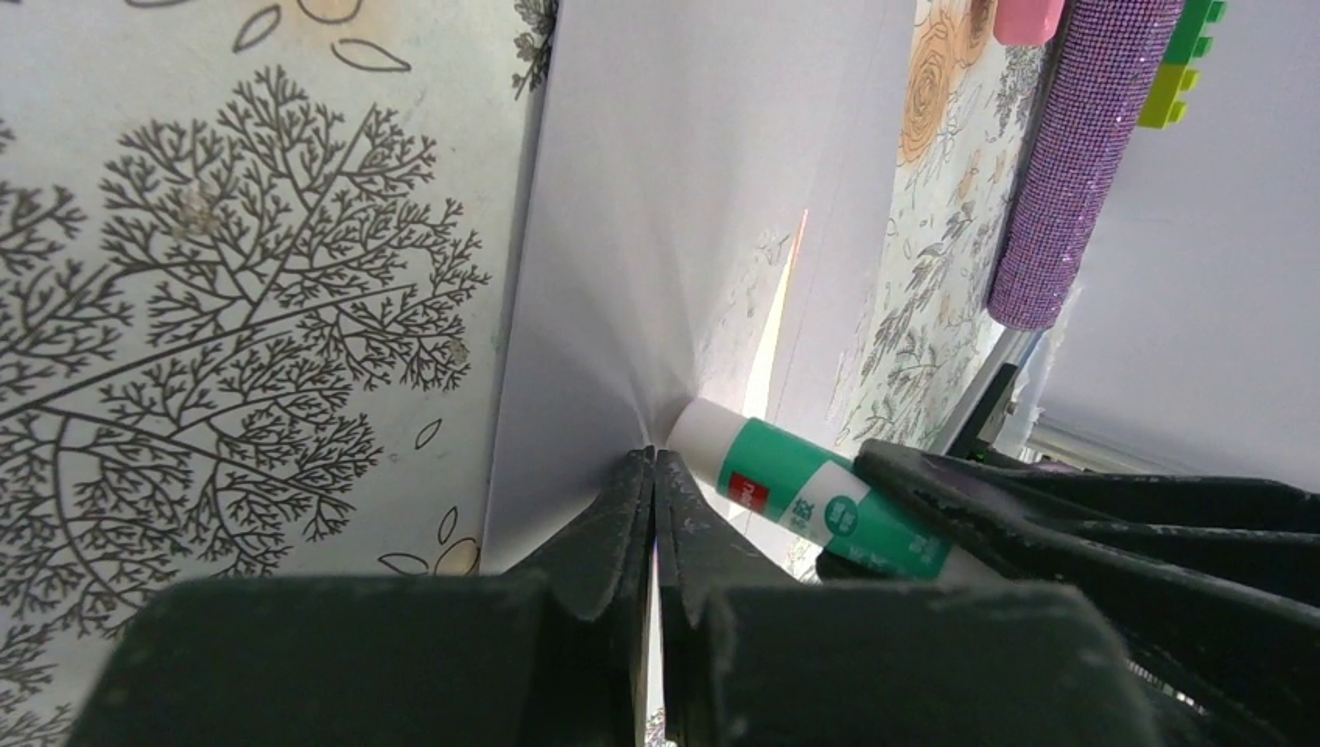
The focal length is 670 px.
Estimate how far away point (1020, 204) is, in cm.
34.6
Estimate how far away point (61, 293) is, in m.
0.06
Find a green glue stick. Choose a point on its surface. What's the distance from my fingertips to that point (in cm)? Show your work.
Where the fingertips would meet: at (653, 465), depth ≈ 14.9 cm
Green glue stick: at (785, 478), depth ≈ 14.1 cm
Forward = object depth - fingertip depth = 14.1 - 14.9 = -0.8 cm
Right of the fingertips ≈ 2.8 cm
Down from the fingertips ≈ 0.2 cm
Total distance = √(forward² + right² + down²) = √((-0.8)² + 2.8² + 0.2²) = 2.9 cm
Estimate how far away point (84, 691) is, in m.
0.08
